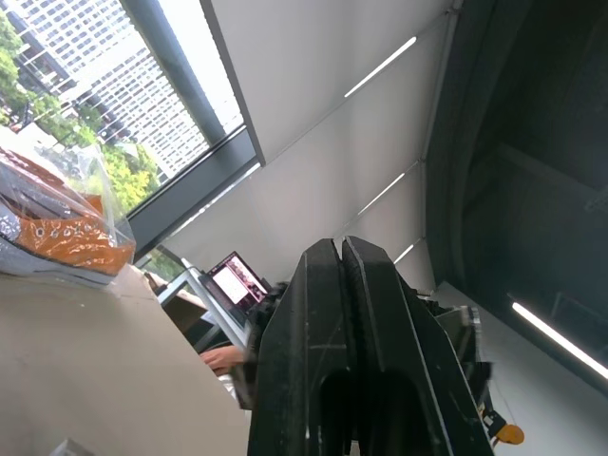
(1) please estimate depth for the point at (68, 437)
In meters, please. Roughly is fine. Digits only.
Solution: 0.23
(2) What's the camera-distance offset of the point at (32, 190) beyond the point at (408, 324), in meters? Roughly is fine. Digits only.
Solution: 0.27
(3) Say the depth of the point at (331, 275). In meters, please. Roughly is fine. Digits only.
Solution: 0.07
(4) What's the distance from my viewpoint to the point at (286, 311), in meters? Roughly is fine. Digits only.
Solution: 0.07
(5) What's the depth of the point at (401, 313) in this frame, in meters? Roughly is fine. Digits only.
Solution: 0.06
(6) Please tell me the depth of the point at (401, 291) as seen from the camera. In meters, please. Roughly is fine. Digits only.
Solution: 0.07
